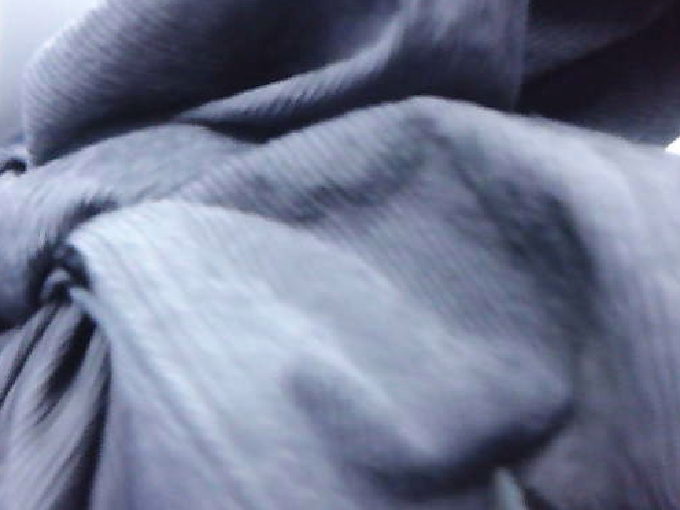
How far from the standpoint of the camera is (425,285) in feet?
0.32

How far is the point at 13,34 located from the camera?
6.99 inches

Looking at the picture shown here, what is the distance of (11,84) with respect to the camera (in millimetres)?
188

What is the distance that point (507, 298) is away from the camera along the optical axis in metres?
0.10

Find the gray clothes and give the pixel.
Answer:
(314, 310)

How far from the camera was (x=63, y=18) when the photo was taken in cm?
19.3

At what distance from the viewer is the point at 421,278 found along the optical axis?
9.8cm
